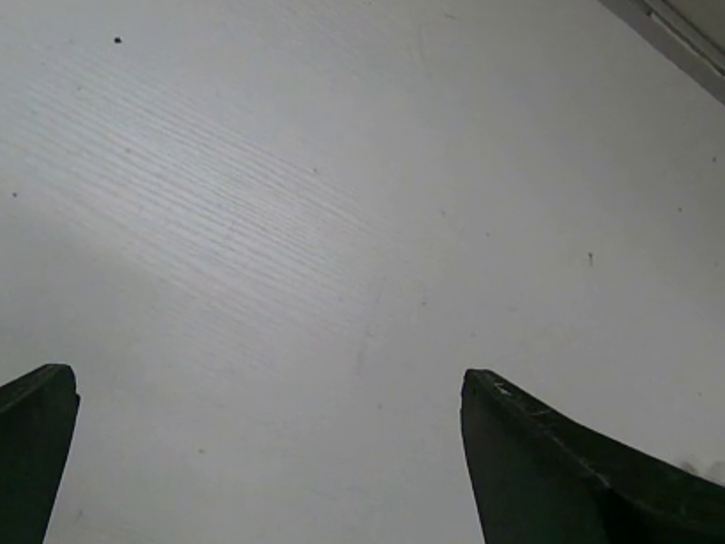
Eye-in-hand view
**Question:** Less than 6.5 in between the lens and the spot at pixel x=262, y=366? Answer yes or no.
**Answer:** no

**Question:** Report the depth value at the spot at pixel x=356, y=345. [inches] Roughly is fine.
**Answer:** 17 in

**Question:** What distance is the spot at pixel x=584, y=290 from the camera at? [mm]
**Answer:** 516 mm

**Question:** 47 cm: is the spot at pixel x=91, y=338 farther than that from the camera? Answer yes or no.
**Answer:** no

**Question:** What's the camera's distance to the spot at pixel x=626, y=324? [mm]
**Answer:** 533 mm

